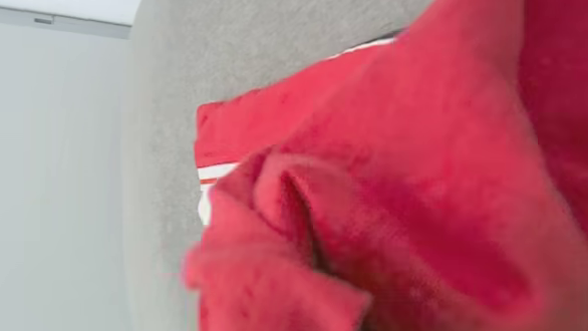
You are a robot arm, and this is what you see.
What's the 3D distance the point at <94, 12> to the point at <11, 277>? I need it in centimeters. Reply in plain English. Around 57.6 cm.
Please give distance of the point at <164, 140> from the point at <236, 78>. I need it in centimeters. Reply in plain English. The distance is about 17.1 cm.
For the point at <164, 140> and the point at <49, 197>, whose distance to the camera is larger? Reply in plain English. The point at <49, 197> lies farther out.
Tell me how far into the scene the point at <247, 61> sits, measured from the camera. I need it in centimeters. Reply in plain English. Roughly 33.0 cm from the viewpoint.
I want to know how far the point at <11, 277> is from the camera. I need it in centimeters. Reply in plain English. Depth: 94.3 cm.
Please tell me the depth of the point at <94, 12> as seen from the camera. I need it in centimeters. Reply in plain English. About 106.2 cm.
